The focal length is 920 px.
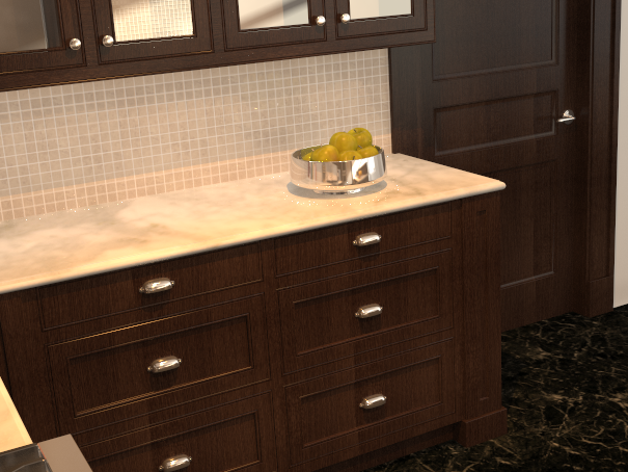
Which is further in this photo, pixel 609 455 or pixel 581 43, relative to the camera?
pixel 581 43

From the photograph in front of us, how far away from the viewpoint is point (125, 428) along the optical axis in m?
2.55

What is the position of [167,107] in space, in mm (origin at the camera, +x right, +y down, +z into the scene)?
(-485, -425, 3022)

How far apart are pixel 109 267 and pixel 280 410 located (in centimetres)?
73

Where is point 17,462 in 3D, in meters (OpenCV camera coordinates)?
(-0.45, 0.34, 1.40)

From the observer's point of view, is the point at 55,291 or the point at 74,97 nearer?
the point at 55,291

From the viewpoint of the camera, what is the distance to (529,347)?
3.90 meters

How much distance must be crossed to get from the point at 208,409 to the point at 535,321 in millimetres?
1986

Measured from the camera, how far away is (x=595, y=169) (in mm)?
4000

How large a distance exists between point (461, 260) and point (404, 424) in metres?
0.57

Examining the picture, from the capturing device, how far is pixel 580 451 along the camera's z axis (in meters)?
3.09

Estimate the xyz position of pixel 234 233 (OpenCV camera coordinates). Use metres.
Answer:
(-0.22, -0.01, 2.57)

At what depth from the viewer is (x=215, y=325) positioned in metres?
2.62

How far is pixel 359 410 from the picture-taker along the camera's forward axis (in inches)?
115

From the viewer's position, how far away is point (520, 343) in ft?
12.9

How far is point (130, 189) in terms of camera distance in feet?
9.93

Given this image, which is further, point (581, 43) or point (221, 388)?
point (581, 43)

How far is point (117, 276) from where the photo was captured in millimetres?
2435

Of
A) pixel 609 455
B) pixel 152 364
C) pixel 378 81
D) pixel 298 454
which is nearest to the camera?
pixel 152 364

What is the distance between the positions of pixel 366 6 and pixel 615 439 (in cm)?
168

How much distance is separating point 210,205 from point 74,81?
1.91ft

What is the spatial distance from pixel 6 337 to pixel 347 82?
157 centimetres

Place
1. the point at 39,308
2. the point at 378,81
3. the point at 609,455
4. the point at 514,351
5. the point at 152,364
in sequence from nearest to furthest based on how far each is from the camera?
1. the point at 39,308
2. the point at 152,364
3. the point at 609,455
4. the point at 378,81
5. the point at 514,351
